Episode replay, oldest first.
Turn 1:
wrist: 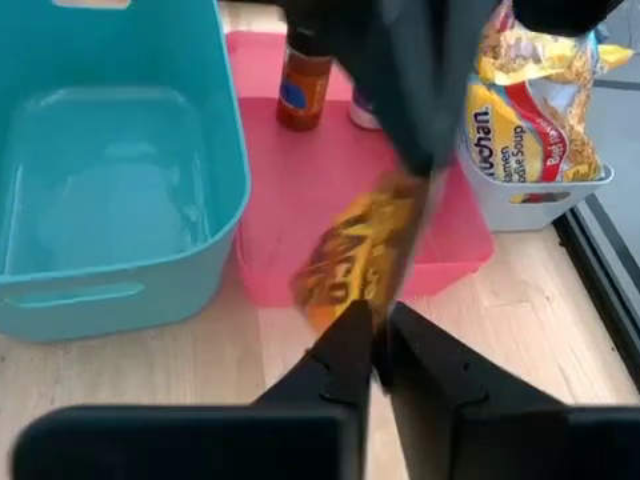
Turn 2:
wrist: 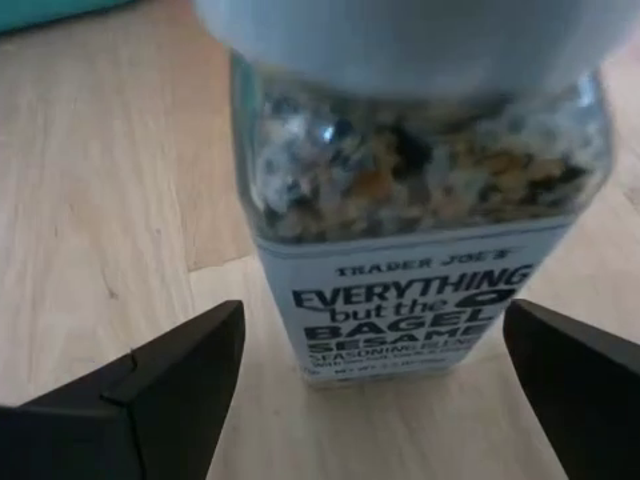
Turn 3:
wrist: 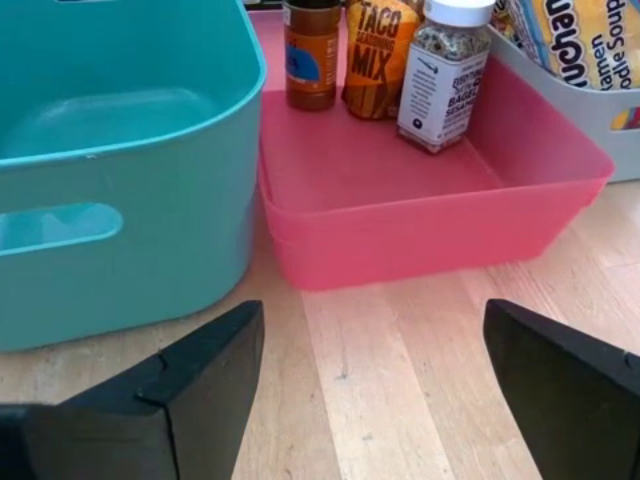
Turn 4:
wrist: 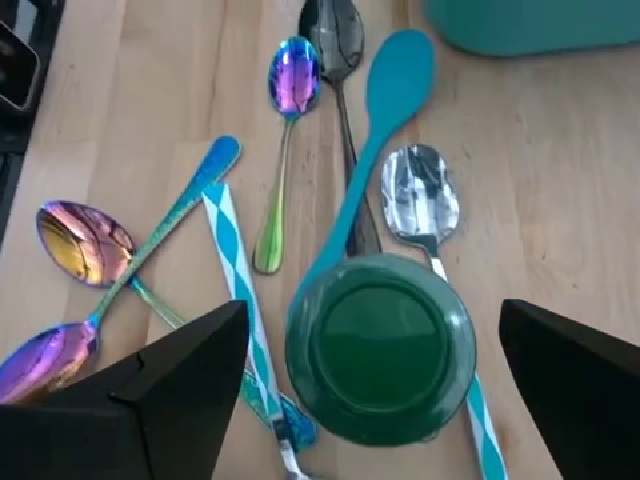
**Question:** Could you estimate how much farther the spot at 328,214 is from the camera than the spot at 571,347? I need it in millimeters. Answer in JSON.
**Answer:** {"result_mm": 151}

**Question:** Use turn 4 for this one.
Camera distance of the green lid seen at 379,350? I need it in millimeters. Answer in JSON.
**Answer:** {"result_mm": 99}

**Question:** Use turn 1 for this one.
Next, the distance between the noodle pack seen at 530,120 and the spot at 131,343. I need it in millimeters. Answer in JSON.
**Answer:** {"result_mm": 316}

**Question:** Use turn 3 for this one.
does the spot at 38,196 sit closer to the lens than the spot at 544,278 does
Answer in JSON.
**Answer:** {"result": true}

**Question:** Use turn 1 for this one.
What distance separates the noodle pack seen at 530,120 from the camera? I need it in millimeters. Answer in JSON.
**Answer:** {"result_mm": 295}

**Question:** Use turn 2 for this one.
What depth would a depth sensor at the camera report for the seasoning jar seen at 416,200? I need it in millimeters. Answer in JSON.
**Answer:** {"result_mm": 50}

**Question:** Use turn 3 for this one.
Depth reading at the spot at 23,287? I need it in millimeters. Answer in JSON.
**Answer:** {"result_mm": 170}

